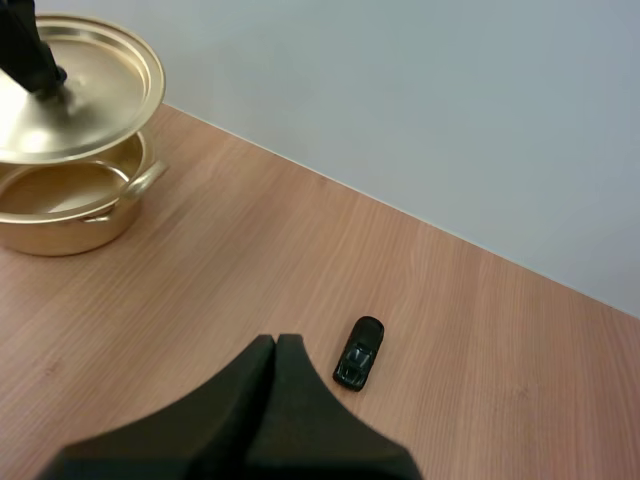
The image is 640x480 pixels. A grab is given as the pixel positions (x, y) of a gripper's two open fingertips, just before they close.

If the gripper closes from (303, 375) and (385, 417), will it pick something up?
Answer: No

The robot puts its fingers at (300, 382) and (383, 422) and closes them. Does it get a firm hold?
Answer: No

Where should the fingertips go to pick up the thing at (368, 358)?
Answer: [[332, 341], [382, 367]]

